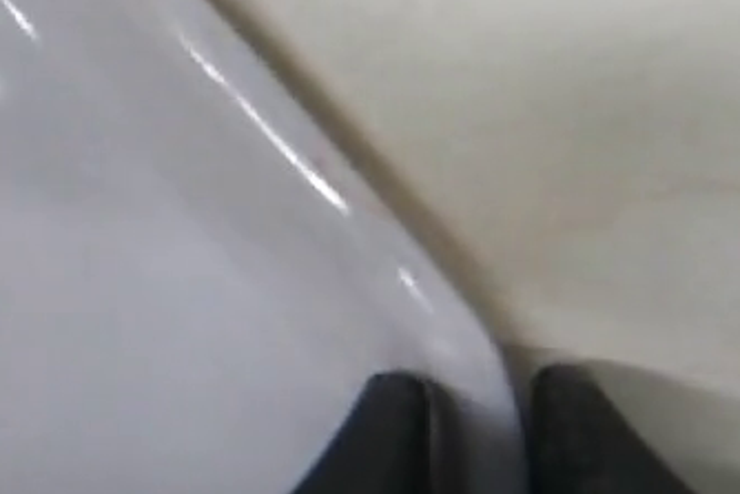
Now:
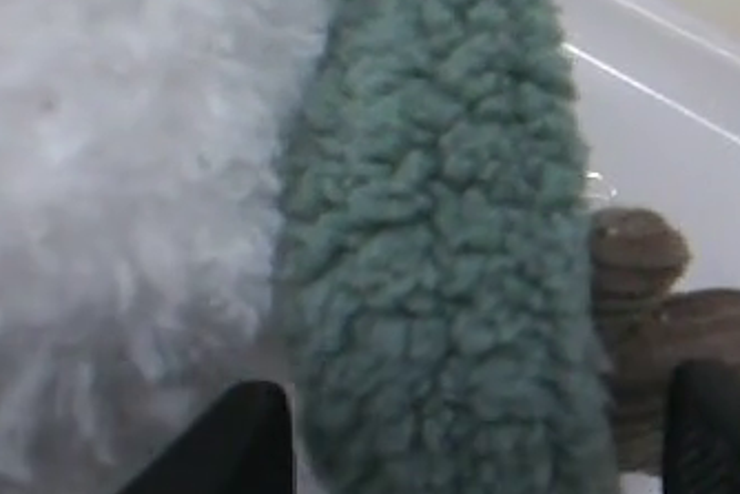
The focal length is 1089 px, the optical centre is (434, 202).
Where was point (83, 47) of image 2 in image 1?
out of view
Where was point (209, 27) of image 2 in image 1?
out of view
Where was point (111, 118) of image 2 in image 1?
out of view
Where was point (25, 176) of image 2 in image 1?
out of view
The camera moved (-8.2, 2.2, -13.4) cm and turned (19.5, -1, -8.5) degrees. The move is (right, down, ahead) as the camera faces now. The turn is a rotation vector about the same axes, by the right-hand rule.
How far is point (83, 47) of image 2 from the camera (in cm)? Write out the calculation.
In image 1: out of view, so can't triangulate
Estimated depth ≈ 11.9 cm
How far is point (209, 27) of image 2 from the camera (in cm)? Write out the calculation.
In image 1: out of view, so can't triangulate
Estimated depth ≈ 12.4 cm
